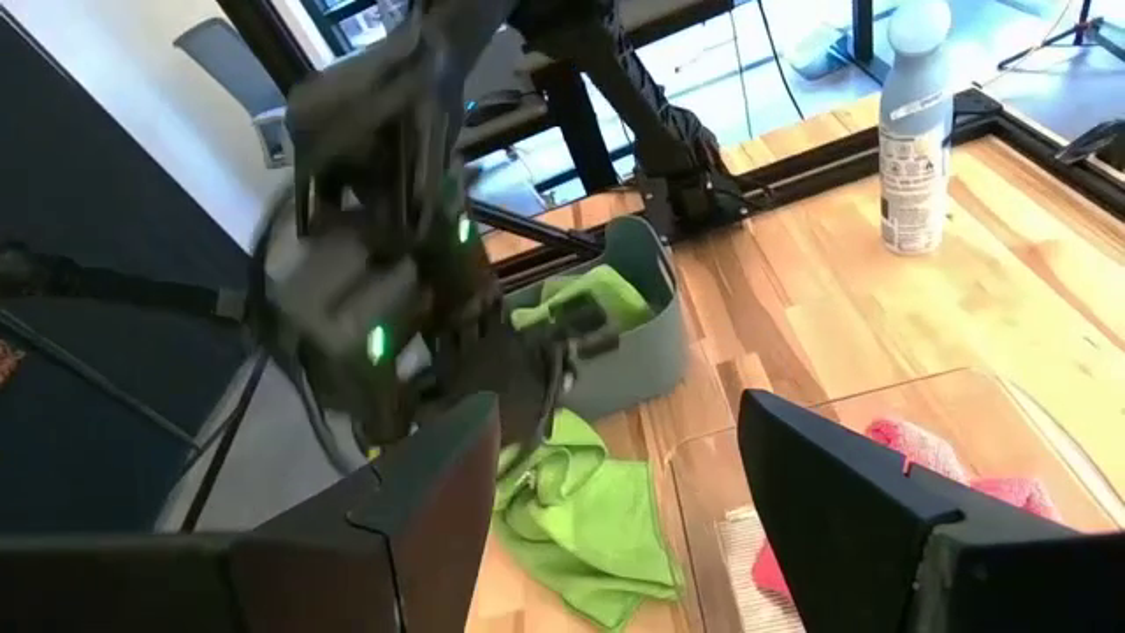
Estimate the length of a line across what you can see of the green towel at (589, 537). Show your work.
Actual size ≈ 13.9 cm
Edge pixels: (548, 587), (648, 466)
Size in the image = √((648 − 548)² + (587 − 466)²) = 157 px
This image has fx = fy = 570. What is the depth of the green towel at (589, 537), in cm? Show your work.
Depth = focal length × actual size ÷ size in the image = 570 × 13.9 ÷ 157 = 50.5 cm
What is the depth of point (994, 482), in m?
0.367
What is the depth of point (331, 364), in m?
0.254
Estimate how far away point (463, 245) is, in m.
0.306
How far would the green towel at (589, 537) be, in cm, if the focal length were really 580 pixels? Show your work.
Depth = focal length × actual size ÷ size in the image = 580 × 13.9 ÷ 157 = 51.4 cm
